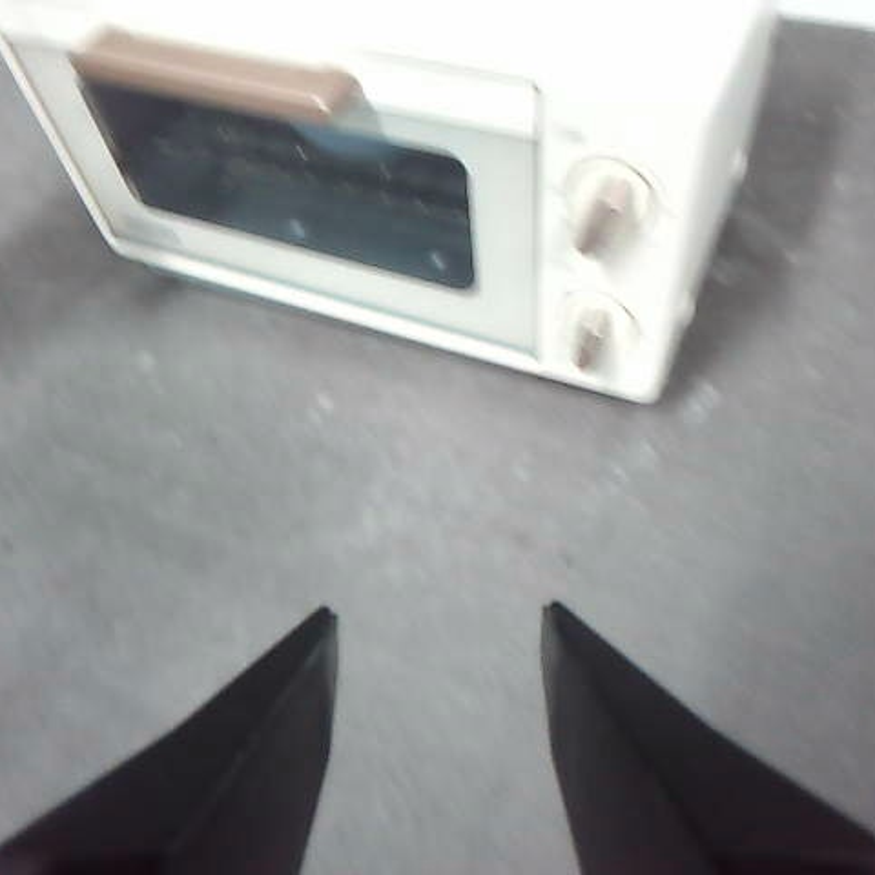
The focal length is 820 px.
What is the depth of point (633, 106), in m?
0.30
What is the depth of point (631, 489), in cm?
43.7
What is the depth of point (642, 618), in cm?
39.6
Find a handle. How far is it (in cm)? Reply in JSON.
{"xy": [294, 92], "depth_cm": 34.1}
